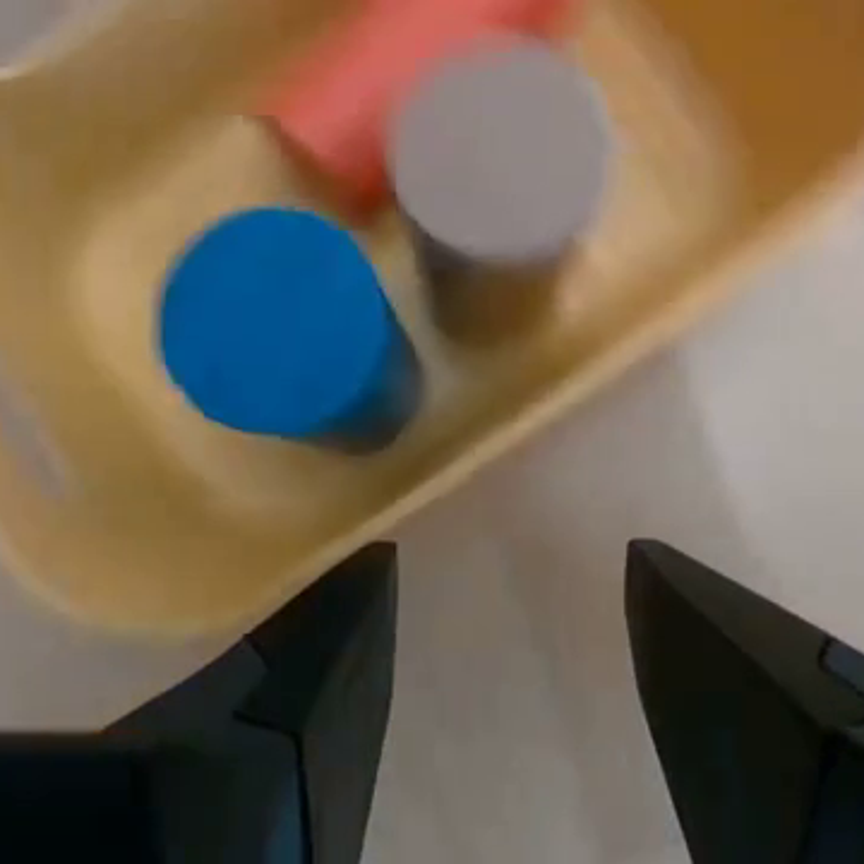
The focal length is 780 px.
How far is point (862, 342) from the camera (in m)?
0.157
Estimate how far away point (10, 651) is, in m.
0.162
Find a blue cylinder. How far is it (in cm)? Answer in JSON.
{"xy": [286, 349], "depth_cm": 9.7}
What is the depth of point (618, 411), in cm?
15.9
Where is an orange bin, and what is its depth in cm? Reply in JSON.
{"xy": [6, 190], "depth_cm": 14.2}
